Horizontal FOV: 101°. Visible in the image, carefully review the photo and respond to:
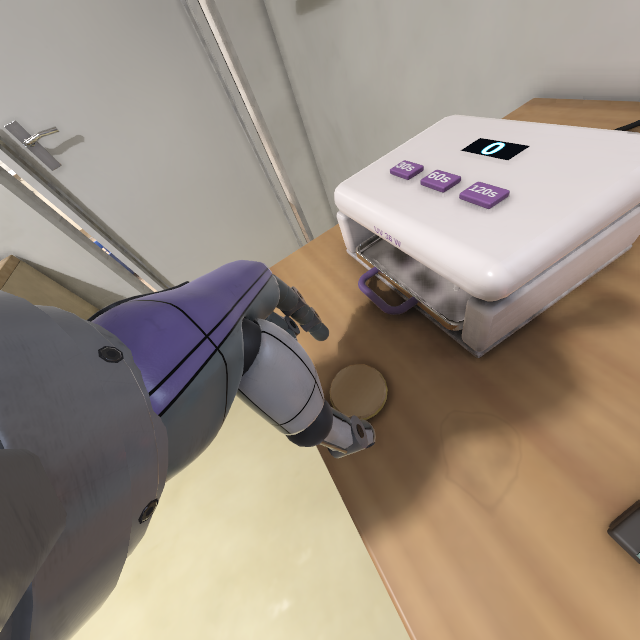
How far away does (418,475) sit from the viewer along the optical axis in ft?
0.582

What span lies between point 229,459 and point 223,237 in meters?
1.100

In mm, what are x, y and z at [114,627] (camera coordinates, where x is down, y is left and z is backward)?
(1021, 682, -863)

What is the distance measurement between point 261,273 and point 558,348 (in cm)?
22.2

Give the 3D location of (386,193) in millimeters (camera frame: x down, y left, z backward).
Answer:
(-111, -58, -228)

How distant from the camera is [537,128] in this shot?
0.211 meters

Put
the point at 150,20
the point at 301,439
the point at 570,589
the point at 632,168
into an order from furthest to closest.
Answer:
the point at 150,20 > the point at 632,168 > the point at 570,589 > the point at 301,439

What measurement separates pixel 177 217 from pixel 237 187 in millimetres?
329

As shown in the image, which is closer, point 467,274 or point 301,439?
point 301,439

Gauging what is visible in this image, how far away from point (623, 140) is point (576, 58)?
1.091 feet

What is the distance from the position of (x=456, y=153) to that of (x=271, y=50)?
118.2 cm

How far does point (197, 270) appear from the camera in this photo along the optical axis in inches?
57.99

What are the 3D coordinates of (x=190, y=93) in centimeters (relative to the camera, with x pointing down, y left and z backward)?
(-90.0, 51.5, -103.4)

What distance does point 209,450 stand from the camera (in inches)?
44.34

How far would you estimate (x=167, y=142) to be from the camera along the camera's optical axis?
109.0cm

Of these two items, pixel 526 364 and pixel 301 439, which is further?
pixel 526 364

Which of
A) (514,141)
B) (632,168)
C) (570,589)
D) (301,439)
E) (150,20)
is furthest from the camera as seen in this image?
(150,20)

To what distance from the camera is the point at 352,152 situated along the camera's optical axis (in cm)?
96.2

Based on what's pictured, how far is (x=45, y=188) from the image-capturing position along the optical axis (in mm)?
963

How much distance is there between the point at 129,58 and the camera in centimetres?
91.2

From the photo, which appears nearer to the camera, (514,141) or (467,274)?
(467,274)

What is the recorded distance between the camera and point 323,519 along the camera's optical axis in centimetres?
84.9

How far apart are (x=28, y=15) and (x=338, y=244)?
1277mm
